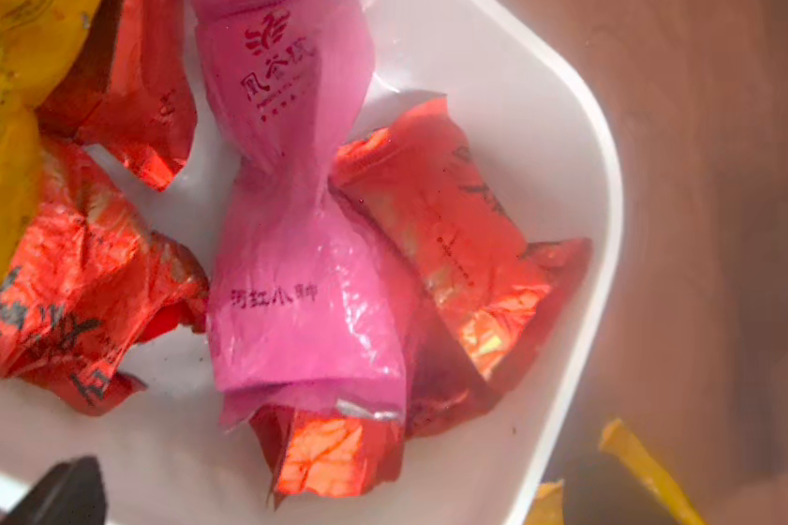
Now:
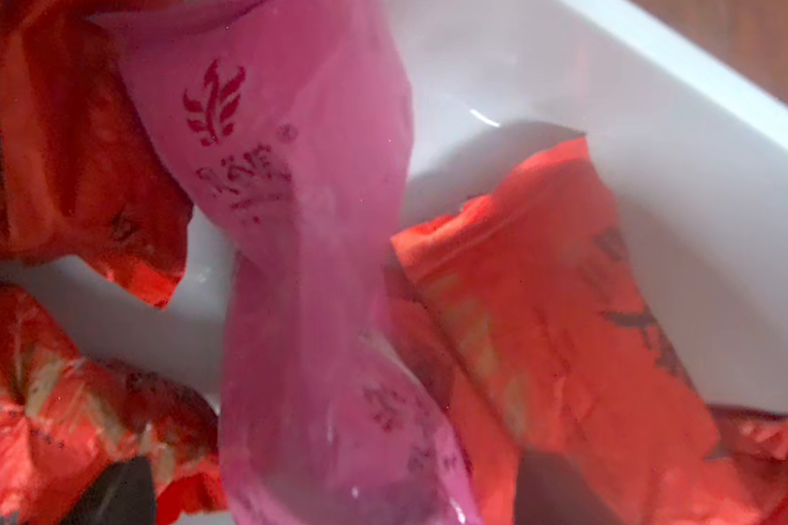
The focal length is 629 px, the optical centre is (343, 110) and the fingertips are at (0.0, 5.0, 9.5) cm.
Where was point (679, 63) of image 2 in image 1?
[523, 36]
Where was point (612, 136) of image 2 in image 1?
[463, 94]
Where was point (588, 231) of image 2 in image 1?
[449, 148]
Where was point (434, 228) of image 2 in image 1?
[354, 142]
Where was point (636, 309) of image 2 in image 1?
[479, 184]
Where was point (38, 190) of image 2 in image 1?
[133, 57]
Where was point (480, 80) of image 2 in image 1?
[382, 53]
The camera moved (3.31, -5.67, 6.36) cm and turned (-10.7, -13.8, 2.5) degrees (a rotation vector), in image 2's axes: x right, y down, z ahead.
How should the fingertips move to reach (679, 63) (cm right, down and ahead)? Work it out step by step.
In image 1: (523, 36)
Lens distortion: small
Corrected for the turn = (523, 36) rotated by (10.7, 13.8, -2.5) degrees = (709, -116)
Disparity in y = -116 - 63 = -179 px
Pixels from centre = -116 - 110 = -226 px
Depth = (focal length · move down - pixels from centre · move ahead) / disparity = (629 · (-5.67) - (-226) · 6.36) / (-179) = (-3566.43 - (-1437.36)) / (-179) = -2129.07 / (-179) = 11.9 cm
Right of the camera = (x - centre x) · depth / focal length = (679 - 343) · 11.9 / 629 = 6.4 cm
Down from the camera = (y - centre y) · depth / focal length = (63 - 110) · 11.9 / 629 = -0.9 cm
Offset = (right, down, depth) - fingertips = (6.4, -0.9, 11.9) - (0.0, 5.0, 9.5) = (6.4, -5.9, 2.4) cm
Between the fingers? no
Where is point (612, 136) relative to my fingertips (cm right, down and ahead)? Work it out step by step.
In image 1: (463, 94)
Lens distortion: small
Corrected for the turn = (463, 94) rotated by (10.7, 13.8, -2.5) degrees = (633, -42)
Disparity in y = -42 - 136 = -178 px
Pixels from centre = -42 - 110 = -152 px
Depth = (focal length · move down - pixels from centre · move ahead) / disparity = (629 · (-5.67) - (-152) · 6.36) / (-178) = (-3566.43 - (-966.72)) / (-178) = -2599.71 / (-178) = 14.6 cm
Right of the camera = (x - centre x) · depth / focal length = (612 - 343) · 14.6 / 629 = 6.2 cm
Down from the camera = (y - centre y) · depth / focal length = (136 - 110) · 14.6 / 629 = 0.6 cm
Offset = (right, down, depth) - fingertips = (6.2, 0.6, 14.6) - (0.0, 5.0, 9.5) = (6.2, -4.4, 5.1) cm
Between the fingers? no
